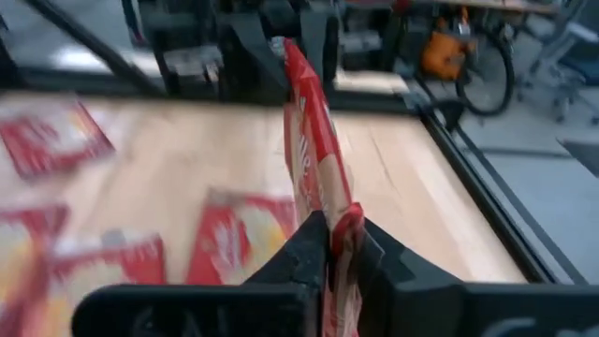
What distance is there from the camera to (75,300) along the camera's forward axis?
255mm

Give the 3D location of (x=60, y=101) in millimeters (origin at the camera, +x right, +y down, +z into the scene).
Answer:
(-379, -107, 471)

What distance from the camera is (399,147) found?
504 mm

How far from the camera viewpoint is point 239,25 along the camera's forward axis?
20.9 centimetres

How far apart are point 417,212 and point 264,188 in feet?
0.672

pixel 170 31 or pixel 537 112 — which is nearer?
pixel 170 31

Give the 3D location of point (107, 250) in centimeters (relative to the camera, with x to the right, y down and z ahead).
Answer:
(-19.3, 8.0, 29.7)

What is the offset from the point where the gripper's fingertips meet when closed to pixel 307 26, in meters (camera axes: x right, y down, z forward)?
(-0.006, -0.122, 0.109)

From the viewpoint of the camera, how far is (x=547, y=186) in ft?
6.017

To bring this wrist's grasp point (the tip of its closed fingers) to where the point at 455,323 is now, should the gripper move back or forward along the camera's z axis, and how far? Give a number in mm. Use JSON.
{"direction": "back", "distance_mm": 71}

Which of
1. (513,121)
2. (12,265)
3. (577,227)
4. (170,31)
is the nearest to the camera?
(170,31)

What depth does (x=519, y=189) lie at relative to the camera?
178.8cm

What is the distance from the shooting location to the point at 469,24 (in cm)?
263.8

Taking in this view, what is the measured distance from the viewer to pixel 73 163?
0.377m

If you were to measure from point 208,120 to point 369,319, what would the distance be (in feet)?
1.557

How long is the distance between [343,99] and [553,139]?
2.531 m

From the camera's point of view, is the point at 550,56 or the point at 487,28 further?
the point at 487,28

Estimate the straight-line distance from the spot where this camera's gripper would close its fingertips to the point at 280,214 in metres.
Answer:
0.254

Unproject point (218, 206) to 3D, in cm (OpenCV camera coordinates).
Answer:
(-9.6, 4.2, 34.9)

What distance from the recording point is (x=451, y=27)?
8.647 ft

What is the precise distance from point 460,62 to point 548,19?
966 millimetres

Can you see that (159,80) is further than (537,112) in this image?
No

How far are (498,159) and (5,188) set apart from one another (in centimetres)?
234.3

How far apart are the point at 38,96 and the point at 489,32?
3.359 meters

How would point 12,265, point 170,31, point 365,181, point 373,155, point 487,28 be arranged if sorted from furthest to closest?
point 487,28, point 373,155, point 365,181, point 12,265, point 170,31

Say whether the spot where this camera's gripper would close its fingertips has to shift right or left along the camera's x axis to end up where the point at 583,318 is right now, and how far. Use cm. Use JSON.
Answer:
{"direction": "right", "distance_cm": 2.2}

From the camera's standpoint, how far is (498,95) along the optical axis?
9.144 ft
